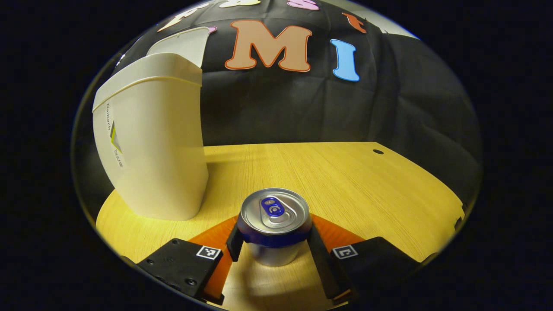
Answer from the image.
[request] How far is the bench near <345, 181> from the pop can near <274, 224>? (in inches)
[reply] ~10.8 in
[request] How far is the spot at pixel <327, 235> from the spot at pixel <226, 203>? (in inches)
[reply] ~7.8 in
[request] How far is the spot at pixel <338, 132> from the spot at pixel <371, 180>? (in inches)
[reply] ~14.0 in
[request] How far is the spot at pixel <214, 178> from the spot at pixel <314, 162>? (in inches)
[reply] ~11.3 in
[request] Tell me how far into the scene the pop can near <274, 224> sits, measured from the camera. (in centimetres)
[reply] ~9.3 cm
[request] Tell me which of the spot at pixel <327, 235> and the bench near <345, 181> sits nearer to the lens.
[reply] The spot at pixel <327, 235>
